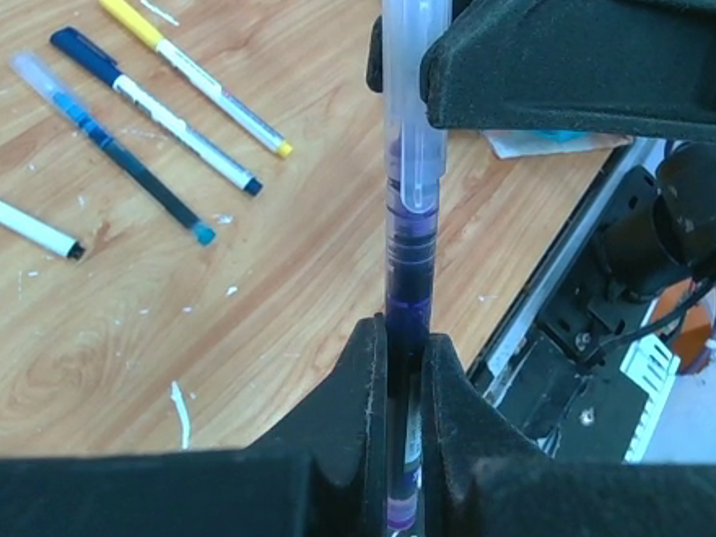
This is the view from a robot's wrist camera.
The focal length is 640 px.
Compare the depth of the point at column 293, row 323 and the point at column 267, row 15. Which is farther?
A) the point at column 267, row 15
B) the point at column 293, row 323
A
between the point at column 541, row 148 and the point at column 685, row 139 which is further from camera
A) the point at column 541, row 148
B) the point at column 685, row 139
A
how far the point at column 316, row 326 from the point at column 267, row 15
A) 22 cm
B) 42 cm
A
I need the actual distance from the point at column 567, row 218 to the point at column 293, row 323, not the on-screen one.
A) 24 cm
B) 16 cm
A
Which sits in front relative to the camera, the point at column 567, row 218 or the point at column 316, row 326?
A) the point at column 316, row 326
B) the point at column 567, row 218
A
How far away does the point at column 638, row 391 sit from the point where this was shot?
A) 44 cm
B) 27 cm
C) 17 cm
A
